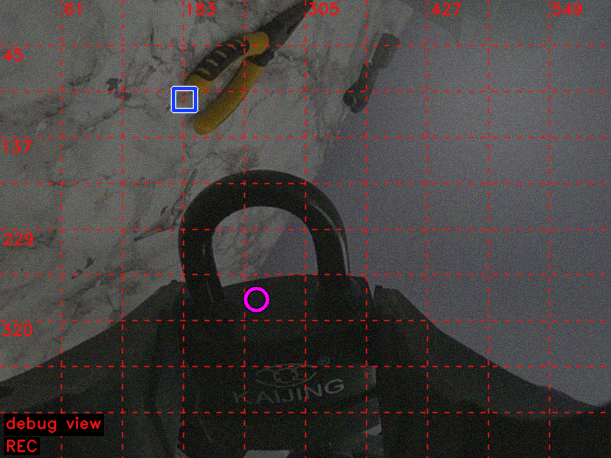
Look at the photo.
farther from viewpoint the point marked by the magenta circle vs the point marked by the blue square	the point marked by the blue square
